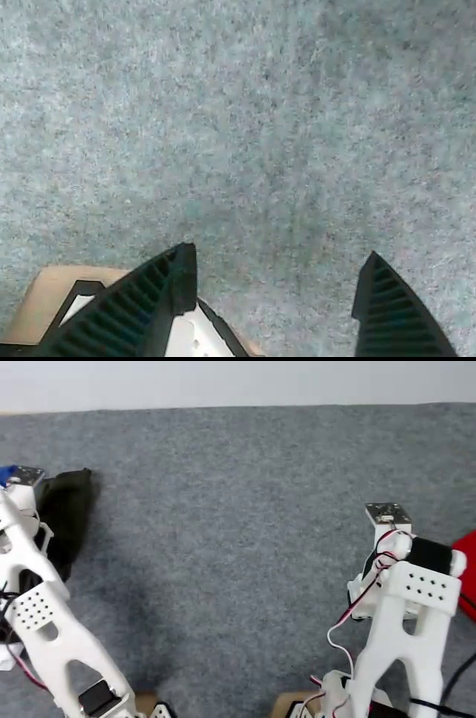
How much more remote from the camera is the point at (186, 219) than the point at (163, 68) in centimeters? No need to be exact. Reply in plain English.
Depth difference is 3 centimeters.
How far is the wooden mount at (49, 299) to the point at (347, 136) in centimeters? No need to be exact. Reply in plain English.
Approximately 19 centimeters.
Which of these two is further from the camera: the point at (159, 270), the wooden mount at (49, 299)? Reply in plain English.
My answer is the wooden mount at (49, 299).
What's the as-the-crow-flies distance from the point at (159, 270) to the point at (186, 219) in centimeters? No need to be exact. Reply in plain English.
Approximately 10 centimeters.
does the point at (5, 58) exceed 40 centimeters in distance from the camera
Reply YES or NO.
NO.
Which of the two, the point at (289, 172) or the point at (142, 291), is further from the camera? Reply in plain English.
The point at (289, 172), it's more distant.
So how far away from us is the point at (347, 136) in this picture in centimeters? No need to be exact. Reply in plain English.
Estimated at 20 centimeters.
